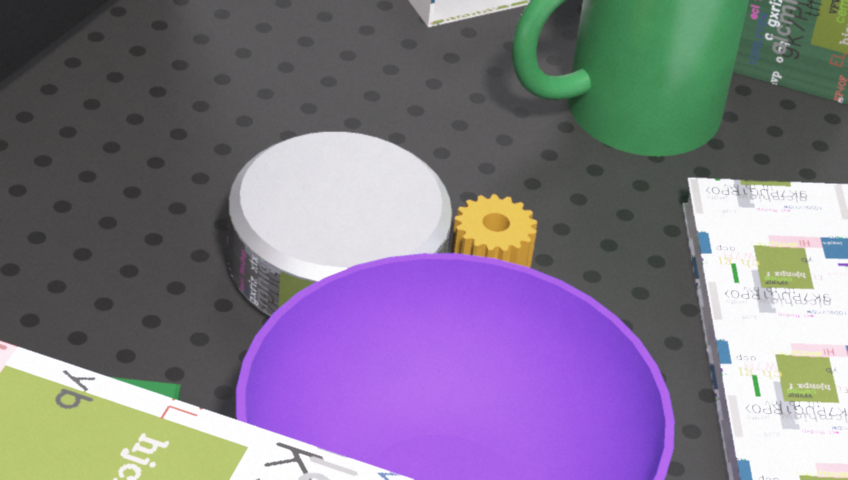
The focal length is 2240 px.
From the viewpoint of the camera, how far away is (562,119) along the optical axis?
95.3 cm

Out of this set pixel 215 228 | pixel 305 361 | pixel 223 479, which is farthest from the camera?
pixel 215 228

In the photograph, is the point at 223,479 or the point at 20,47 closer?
the point at 223,479

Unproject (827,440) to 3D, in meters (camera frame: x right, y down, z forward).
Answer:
(0.146, 0.072, 0.810)

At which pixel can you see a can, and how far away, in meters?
[329,212], 0.846 meters

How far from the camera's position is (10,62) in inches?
36.18

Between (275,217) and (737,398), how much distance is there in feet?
0.604

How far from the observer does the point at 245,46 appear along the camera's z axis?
97.1 cm

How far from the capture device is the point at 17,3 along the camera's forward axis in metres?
0.866

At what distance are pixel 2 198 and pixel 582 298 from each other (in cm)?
24.3

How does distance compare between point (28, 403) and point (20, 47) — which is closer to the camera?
point (28, 403)

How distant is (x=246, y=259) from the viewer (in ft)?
2.757

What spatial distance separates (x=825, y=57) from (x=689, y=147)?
7.5 centimetres

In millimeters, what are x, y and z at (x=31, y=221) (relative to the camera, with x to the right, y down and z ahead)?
(-154, -7, 880)

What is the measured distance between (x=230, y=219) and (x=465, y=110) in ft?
0.479

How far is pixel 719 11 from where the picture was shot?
894 millimetres

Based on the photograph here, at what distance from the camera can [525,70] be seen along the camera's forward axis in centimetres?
90.9

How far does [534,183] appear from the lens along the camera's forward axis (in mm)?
921
